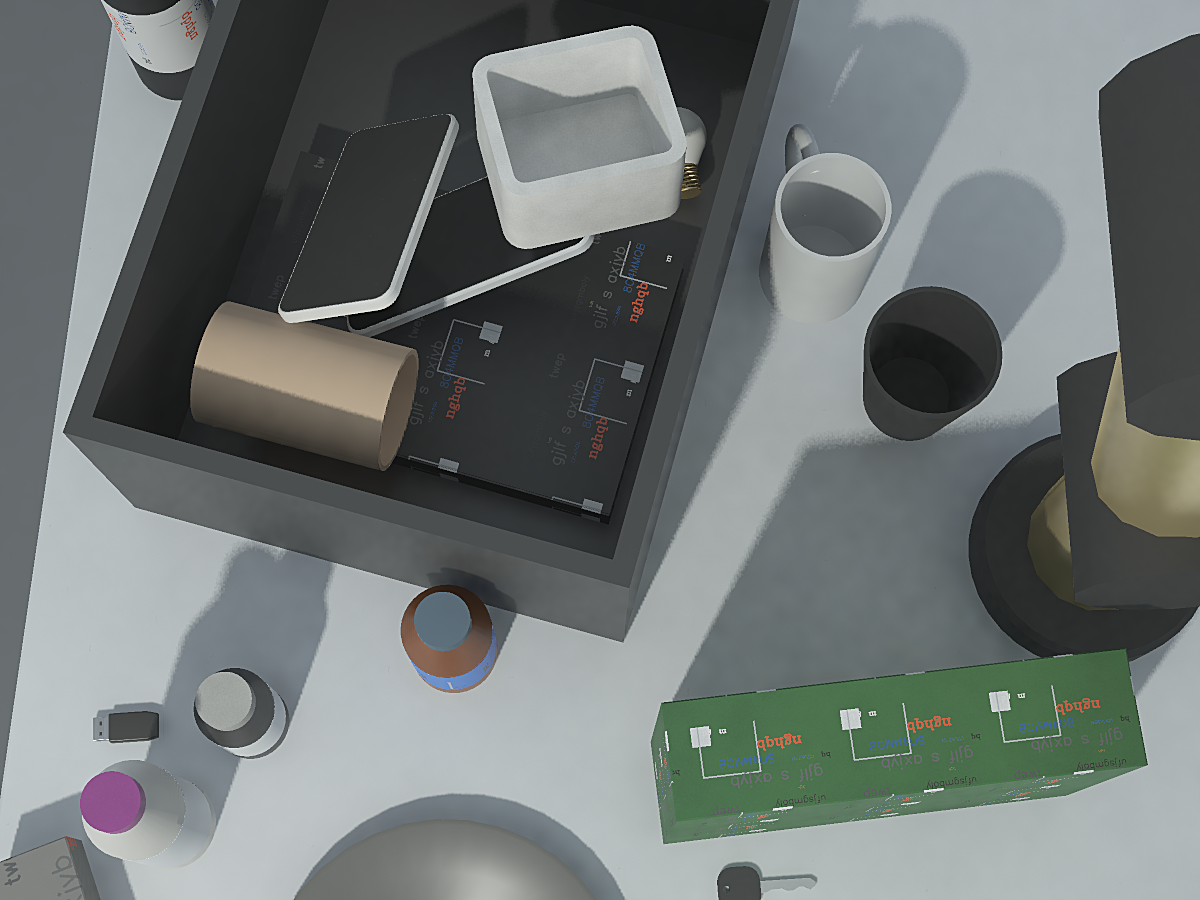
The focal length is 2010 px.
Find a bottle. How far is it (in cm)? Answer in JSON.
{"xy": [147, 815], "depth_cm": 101.4}
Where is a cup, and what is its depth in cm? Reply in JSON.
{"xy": [928, 361], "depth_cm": 120.8}
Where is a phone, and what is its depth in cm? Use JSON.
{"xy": [369, 220], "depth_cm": 111.3}
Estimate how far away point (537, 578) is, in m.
1.049
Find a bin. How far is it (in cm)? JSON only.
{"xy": [576, 130], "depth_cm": 114.2}
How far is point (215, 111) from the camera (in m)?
1.095
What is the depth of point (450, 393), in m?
1.180
